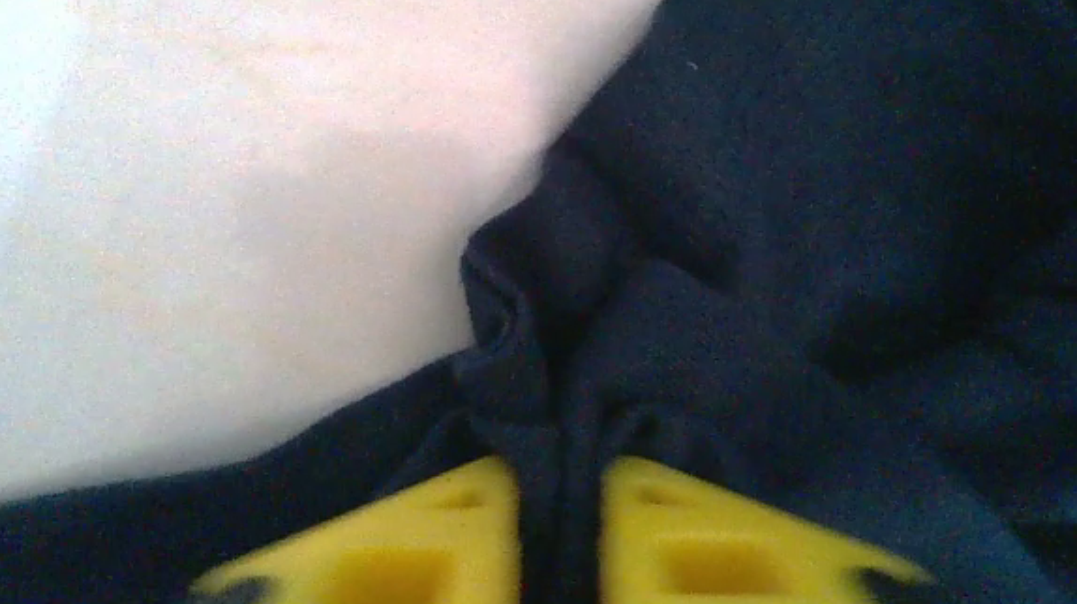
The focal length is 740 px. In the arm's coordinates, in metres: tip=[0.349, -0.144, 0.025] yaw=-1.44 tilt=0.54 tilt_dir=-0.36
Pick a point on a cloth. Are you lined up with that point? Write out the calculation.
Cloth: at (820, 269)
Spot straight below the gripper: (561, 496)
Offset right in the image ≈ 0.039 m
Offset up in the image ≈ 0.028 m
Image right, in the arm's axes = (cos(yaw), sin(yaw)) = (cos(-1.44), sin(-1.44)) = (0.130, -0.991)
Image up, in the arm's axes = (-sin(yaw), cos(yaw)) = (0.991, 0.130)
Move = offset right · image right + offset up · image up = 0.039 · (0.130, -0.991) + 0.028 · (0.991, 0.130) = (0.033, -0.035) m
New position = tip + move = (0.349, -0.144) + (0.033, -0.035) = (0.382, -0.179) m
Length of the move = √(0.033² + (-0.035)²) = 0.048 m
Lined up (within 0.02 m)? 0.048 ≥ 0.02, so no
